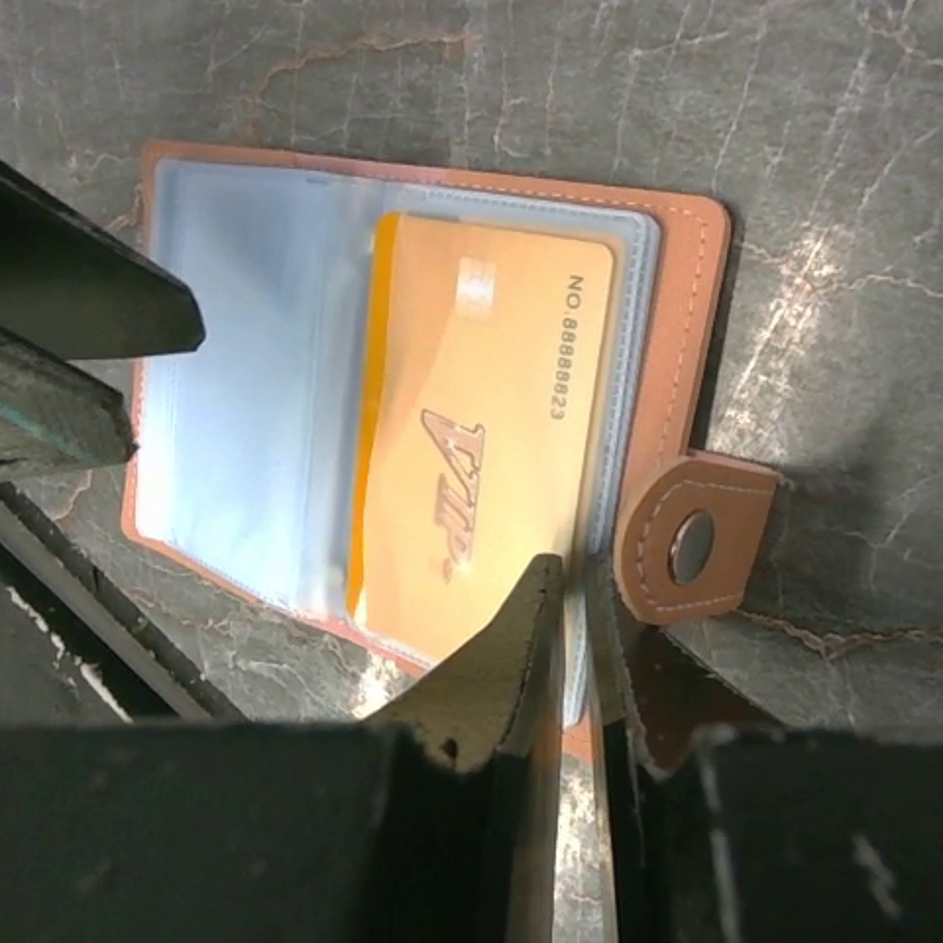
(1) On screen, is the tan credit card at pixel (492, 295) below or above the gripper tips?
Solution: above
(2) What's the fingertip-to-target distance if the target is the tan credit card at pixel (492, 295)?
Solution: 5.2 centimetres
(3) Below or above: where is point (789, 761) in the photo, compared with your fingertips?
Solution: below
